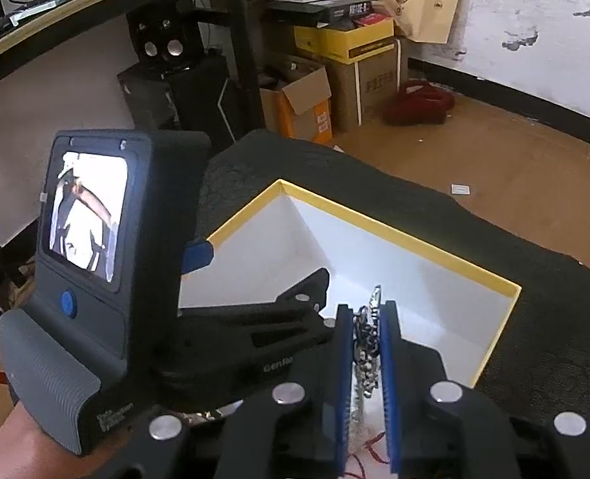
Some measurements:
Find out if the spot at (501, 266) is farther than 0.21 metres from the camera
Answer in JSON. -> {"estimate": true}
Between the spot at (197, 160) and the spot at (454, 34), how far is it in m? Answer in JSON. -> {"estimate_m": 1.593}
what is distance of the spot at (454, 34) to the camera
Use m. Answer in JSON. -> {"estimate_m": 1.351}
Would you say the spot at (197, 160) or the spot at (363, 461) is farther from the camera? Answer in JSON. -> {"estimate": "spot at (363, 461)"}
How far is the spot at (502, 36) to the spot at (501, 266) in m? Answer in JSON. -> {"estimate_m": 1.264}
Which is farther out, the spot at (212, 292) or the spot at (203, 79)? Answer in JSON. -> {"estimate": "spot at (203, 79)"}
